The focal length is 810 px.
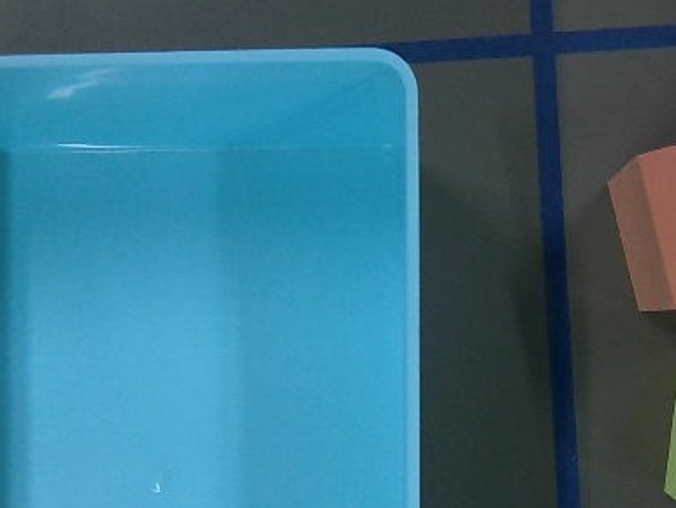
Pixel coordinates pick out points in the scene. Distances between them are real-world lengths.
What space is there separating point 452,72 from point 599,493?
0.653 ft

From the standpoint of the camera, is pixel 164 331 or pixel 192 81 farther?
pixel 164 331

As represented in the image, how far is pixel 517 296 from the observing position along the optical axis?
1.177ft

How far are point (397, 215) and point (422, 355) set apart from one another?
0.210 ft

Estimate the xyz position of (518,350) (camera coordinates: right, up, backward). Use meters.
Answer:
(0.081, -0.043, -0.357)

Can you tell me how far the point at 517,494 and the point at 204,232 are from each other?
183 millimetres

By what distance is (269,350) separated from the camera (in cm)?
36.8

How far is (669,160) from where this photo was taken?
301mm

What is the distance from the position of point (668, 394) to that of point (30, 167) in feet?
1.00

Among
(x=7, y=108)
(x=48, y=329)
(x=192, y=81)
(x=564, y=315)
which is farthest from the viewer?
(x=48, y=329)

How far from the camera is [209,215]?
376 millimetres

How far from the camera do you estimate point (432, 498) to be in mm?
357

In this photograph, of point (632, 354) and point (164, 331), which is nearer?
point (632, 354)

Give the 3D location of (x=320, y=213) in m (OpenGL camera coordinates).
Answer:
(-0.008, 0.018, -0.371)

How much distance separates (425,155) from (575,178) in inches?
2.66

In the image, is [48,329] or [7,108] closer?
[7,108]

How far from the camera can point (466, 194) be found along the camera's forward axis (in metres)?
0.36

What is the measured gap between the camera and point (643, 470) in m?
0.35

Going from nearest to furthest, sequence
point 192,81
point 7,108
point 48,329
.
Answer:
1. point 192,81
2. point 7,108
3. point 48,329

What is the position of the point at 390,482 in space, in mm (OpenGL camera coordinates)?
(23, -102, -358)

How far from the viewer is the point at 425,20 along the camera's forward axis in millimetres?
373

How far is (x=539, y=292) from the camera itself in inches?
14.08

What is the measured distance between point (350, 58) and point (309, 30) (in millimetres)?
113
